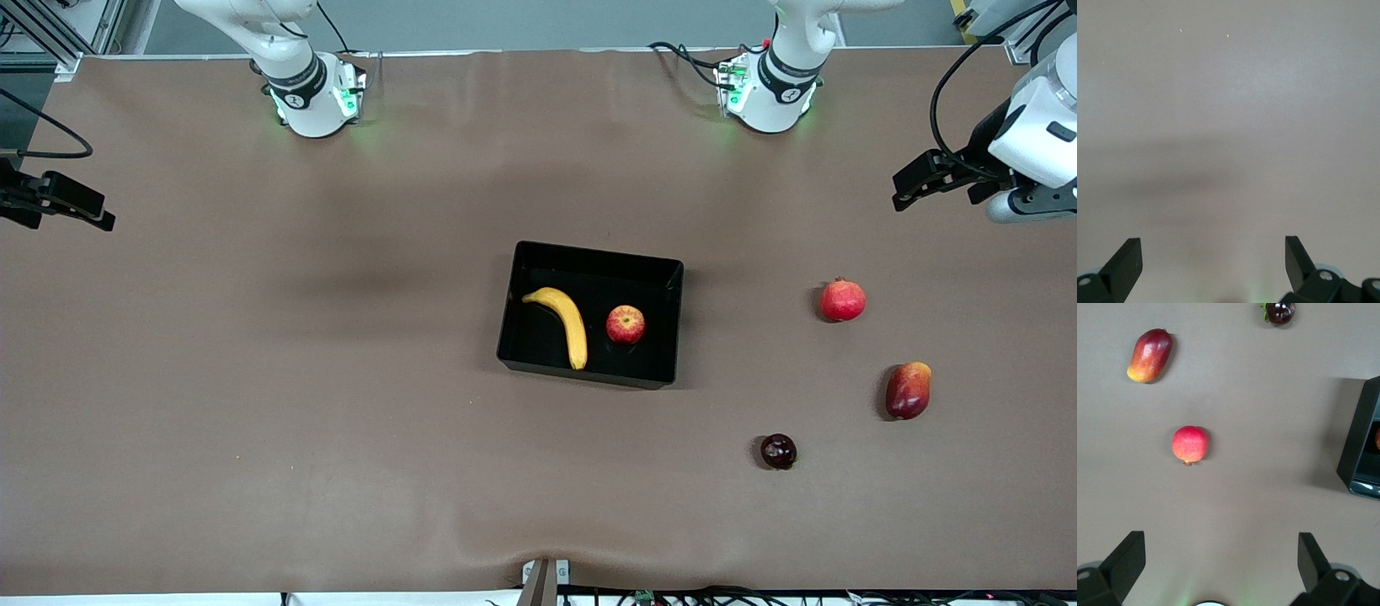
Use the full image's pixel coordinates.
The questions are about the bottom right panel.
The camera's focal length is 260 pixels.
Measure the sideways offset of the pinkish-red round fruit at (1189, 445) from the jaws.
8.9 centimetres to the left.
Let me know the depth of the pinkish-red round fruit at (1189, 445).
53.6 centimetres, roughly.
